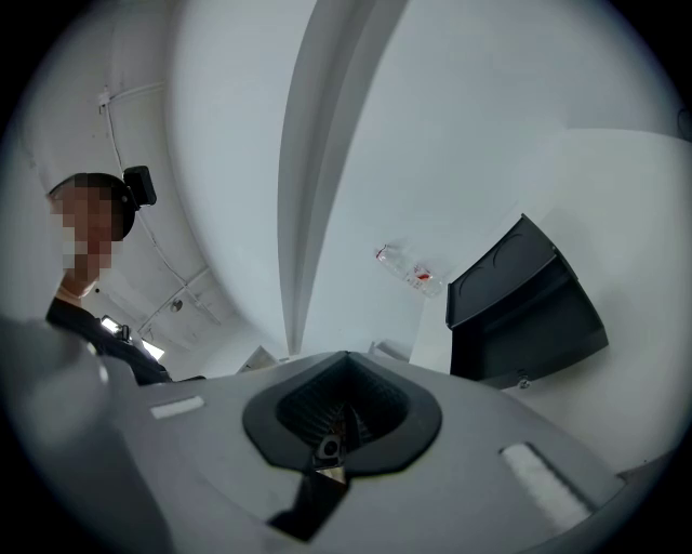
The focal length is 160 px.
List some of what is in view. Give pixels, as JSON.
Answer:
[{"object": "box", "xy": [526, 308]}]

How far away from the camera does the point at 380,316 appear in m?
0.937

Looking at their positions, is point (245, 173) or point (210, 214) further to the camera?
point (210, 214)

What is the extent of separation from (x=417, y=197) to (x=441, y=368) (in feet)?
1.645

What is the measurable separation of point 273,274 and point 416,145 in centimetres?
93.0

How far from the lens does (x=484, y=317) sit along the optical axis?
24.0cm

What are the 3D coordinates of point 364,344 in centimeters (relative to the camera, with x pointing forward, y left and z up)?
(124.1, -13.4, -56.5)

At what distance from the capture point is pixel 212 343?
2.337 m

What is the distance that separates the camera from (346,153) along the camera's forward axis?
19.22 inches

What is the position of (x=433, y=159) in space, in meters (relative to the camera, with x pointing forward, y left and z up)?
(0.393, -0.251, 0.338)

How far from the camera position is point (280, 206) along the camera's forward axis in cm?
59.2

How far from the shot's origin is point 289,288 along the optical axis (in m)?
1.117

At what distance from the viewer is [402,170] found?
45.2cm

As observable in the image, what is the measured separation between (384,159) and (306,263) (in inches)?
27.12

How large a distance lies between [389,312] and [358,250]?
1.307 ft

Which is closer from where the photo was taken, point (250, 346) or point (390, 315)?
point (390, 315)

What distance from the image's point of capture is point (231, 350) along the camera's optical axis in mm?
2442

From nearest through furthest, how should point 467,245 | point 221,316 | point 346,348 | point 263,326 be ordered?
1. point 467,245
2. point 346,348
3. point 263,326
4. point 221,316
